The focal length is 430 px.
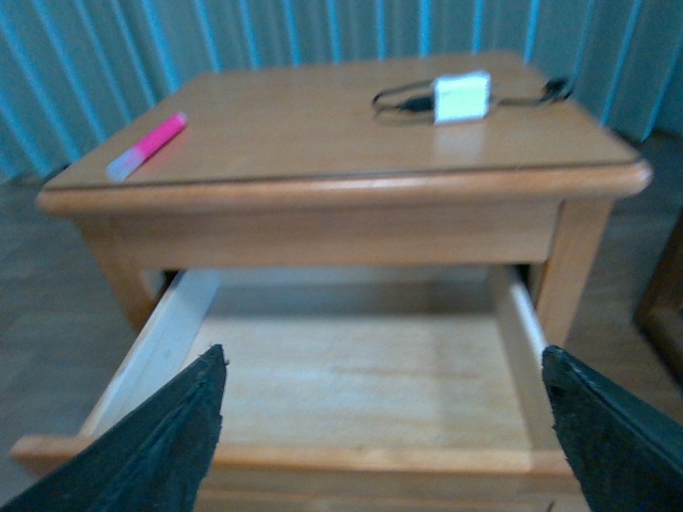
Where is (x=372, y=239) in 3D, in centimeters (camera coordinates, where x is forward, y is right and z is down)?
(35.5, 2.6, -1.8)

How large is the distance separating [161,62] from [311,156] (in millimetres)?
1227

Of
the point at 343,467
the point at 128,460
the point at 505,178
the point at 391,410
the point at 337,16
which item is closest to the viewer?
the point at 128,460

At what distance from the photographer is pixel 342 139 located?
14.90 inches

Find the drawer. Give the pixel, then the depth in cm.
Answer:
[351,373], 42.0 cm

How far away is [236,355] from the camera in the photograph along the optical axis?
453 millimetres

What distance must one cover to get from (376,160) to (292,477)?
0.759ft

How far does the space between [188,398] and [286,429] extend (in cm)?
32.6

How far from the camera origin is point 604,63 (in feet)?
4.045

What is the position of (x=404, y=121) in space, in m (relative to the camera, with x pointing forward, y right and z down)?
(0.400, 0.059, -0.132)

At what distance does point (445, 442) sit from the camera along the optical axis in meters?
0.355

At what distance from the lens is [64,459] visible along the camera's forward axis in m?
0.259

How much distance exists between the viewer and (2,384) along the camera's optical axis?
0.844 metres

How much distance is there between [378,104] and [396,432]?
1.031 ft

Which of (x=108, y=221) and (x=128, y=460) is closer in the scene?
(x=128, y=460)

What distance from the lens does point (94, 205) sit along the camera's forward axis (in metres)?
0.346

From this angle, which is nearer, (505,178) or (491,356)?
(505,178)

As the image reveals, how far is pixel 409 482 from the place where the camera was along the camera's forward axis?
0.245m
